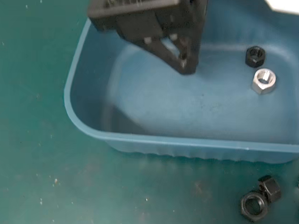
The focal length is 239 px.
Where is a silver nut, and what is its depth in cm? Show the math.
Location: (263, 81)
Edge pixels: (255, 90), (271, 70)
Size in pixels = sqrt((271 - 255)^2 + (90 - 70)^2) = 26 px
True size: about 3.0 cm
Distance from the camera = focal length * true size / size in pixels = 239 * 3.0 / 26 = 27.6 cm
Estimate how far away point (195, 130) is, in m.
0.267
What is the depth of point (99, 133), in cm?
19.9
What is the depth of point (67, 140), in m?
0.275
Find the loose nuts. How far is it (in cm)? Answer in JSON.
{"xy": [253, 203], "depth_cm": 23.2}
